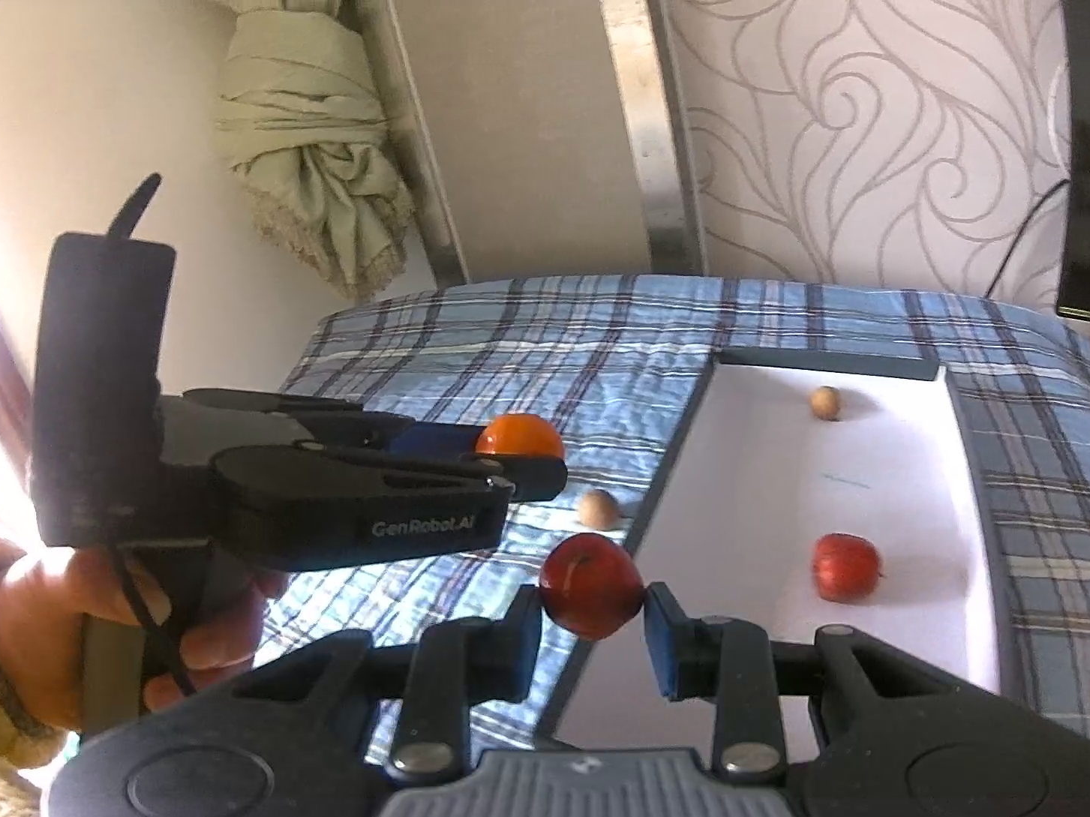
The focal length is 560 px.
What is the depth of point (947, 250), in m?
0.54
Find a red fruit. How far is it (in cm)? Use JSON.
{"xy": [590, 584], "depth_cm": 13.4}
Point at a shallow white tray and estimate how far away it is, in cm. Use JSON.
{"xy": [761, 479], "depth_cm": 32.9}
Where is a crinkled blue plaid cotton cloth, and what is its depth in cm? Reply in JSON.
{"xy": [607, 357], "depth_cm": 49.9}
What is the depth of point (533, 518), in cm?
34.8
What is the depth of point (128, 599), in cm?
10.3
